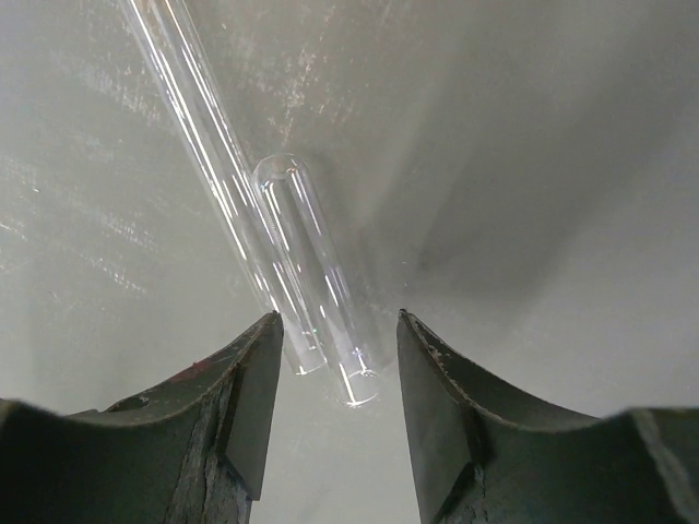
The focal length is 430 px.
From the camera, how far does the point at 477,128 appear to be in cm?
13.2

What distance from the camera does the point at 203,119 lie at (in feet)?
0.498

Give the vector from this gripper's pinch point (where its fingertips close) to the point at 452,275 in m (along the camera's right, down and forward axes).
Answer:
(0.042, -0.016, 0.008)

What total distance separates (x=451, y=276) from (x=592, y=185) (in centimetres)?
5.4

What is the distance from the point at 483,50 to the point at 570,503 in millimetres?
117

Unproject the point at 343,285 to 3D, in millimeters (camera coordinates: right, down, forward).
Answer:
(-2, 8, 170)

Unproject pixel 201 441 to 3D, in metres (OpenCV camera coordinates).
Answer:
(-0.024, 0.028, 0.068)

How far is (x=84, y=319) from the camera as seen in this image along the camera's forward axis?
220 mm

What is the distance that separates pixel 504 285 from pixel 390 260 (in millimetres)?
42

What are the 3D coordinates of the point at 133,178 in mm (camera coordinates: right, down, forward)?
(-87, -35, 171)

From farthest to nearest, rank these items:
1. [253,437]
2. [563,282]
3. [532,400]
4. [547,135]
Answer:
1. [563,282]
2. [547,135]
3. [253,437]
4. [532,400]

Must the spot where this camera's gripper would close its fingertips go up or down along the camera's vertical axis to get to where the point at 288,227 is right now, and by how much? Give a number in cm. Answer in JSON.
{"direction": "up", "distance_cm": 3.5}

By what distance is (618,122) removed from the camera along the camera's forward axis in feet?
0.400

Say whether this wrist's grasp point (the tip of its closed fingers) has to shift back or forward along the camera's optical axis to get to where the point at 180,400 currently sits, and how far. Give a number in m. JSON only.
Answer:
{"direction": "back", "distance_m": 0.072}

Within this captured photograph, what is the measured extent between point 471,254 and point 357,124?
0.196ft

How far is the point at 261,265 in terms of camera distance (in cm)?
17.5

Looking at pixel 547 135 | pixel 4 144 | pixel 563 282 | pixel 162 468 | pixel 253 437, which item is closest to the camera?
pixel 162 468

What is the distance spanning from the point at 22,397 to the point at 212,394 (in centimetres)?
27.3

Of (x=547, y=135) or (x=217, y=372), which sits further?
(x=547, y=135)

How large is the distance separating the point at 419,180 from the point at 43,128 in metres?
0.151

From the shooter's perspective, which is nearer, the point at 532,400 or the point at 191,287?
the point at 532,400

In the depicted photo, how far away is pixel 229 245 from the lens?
6.88 inches

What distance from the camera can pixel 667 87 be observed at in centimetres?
11.5

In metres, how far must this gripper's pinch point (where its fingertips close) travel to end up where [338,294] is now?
0.025

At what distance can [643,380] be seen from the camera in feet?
0.522

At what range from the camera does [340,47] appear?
0.130 meters

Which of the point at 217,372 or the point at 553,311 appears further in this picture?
the point at 553,311
